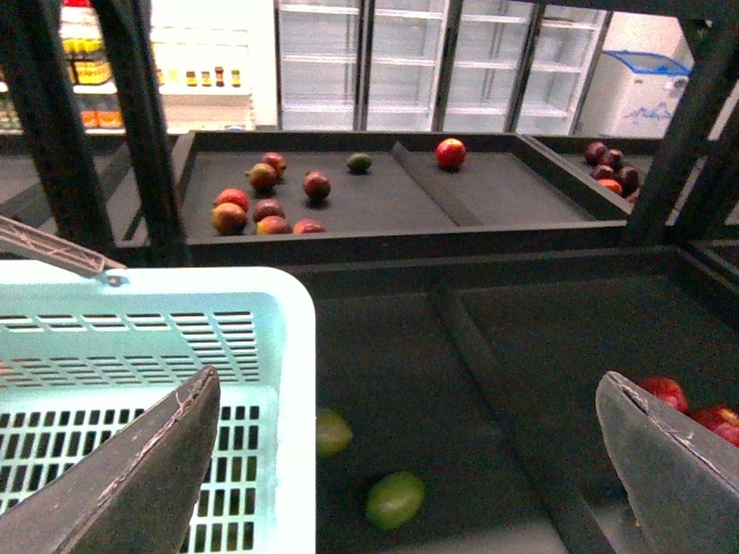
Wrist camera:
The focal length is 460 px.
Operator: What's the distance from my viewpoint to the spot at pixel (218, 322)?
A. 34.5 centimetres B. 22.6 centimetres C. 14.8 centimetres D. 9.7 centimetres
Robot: A
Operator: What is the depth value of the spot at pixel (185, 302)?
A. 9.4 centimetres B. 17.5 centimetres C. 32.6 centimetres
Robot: C
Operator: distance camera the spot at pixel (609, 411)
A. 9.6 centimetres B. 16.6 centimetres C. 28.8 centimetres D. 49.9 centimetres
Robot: A
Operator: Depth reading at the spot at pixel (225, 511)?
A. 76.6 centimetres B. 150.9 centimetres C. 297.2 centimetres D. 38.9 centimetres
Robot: D
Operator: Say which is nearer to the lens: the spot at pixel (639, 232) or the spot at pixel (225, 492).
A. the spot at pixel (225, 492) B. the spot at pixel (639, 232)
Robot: A
